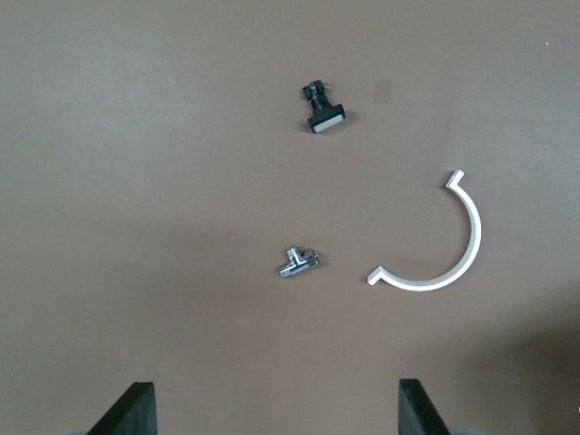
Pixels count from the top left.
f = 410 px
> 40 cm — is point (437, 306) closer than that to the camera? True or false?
False.
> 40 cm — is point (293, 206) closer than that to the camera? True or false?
False.
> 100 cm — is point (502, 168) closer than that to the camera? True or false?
True.
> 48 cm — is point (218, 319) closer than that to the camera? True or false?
False.
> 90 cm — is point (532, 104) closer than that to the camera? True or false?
True.
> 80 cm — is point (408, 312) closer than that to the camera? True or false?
True.
